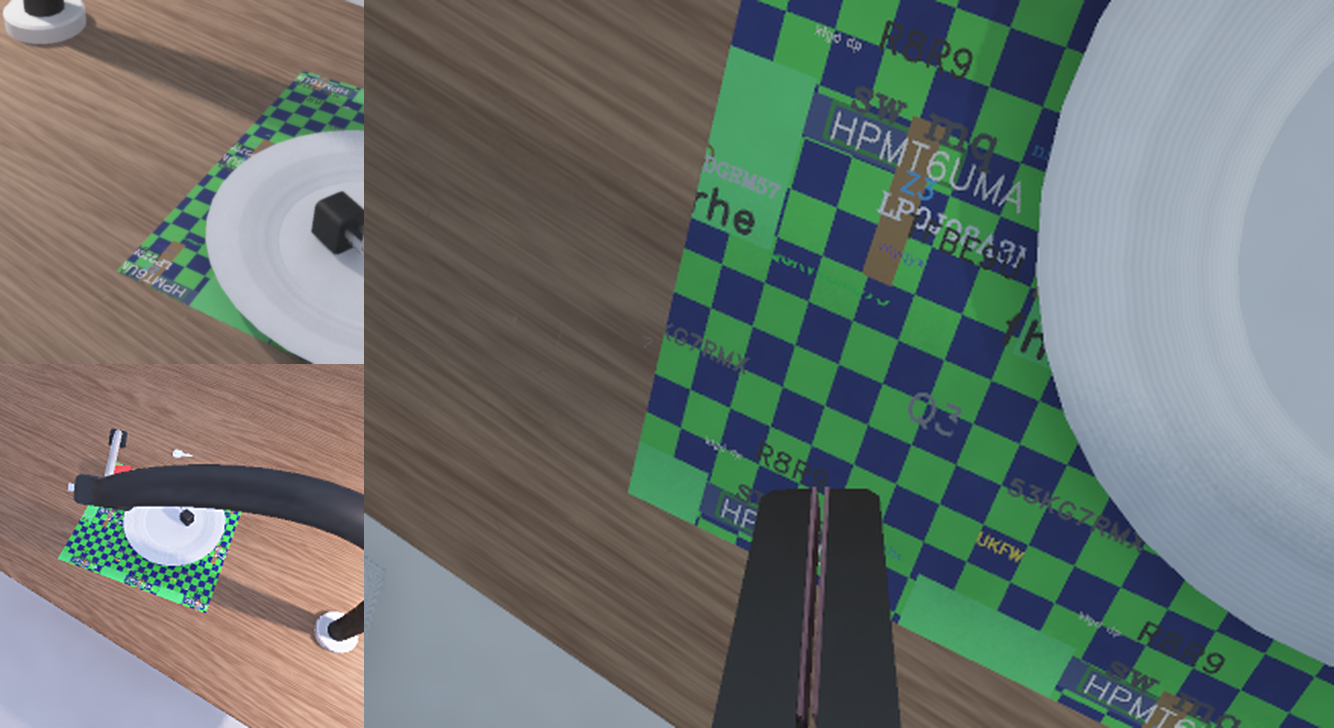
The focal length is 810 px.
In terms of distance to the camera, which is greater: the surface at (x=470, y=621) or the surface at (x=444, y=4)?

the surface at (x=470, y=621)

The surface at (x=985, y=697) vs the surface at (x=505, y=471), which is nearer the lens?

The surface at (x=985, y=697) is closer to the camera.

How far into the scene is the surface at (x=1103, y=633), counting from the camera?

It's about 281 millimetres away.

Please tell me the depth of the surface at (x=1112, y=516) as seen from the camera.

Estimated at 267 millimetres.

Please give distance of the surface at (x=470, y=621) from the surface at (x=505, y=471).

approx 1369 millimetres

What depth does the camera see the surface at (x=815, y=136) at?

That's 264 millimetres.

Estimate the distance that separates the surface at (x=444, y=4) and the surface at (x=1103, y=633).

Close to 322 millimetres.

